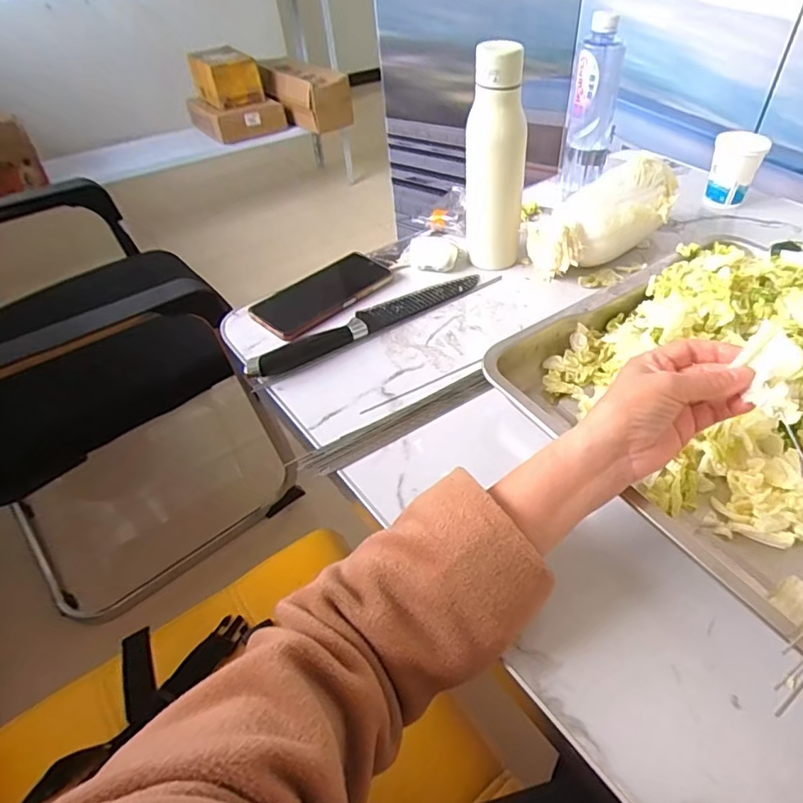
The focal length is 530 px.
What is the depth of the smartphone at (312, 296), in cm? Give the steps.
Edges: (263, 327), (384, 263)
Physical span parallel to the image plane ≈ 16.4 cm
Apparent span = √((384 − 263)² + (327 − 263)²) = 137 px
Distance = focal length × physical span / apparent span = 530 × 16.4 / 137 = 63.4 cm
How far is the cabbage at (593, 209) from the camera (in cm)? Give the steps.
Edges: (533, 268), (674, 170)
Physical span parallel to the image plane ≈ 21.5 cm
Apparent span = √((674 − 533)² + (268 − 170)²) = 172 px
Distance = focal length × physical span / apparent span = 530 × 21.5 / 172 = 66.2 cm
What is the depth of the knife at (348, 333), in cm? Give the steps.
Edges: (246, 375), (477, 274)
Physical span parallel to the image plane ≈ 28.5 cm
Apparent span = √((477 − 246)² + (375 − 274)²) = 252 px
Distance = focal length × physical span / apparent span = 530 × 28.5 / 252 = 59.9 cm
